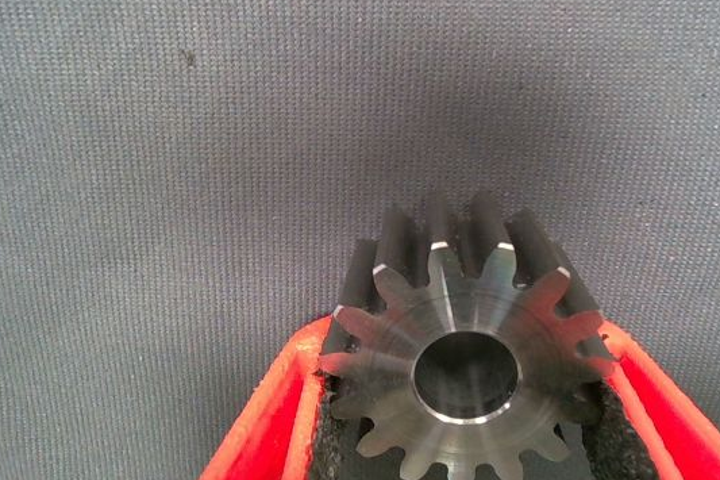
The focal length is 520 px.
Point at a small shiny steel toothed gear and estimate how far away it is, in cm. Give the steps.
Pixel: (472, 349)
Endpoints: (339, 305), (595, 380)
Apparent size = sqrt((595 - 339)^2 + (380 - 305)^2) = 267 px
Actual size: about 4.0 cm
Distance from the camera = focal length * actual size / apparent size = 520 * 4.0 / 267 = 7.8 cm
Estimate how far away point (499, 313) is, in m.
0.07
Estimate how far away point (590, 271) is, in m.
0.09
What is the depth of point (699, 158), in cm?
8.8
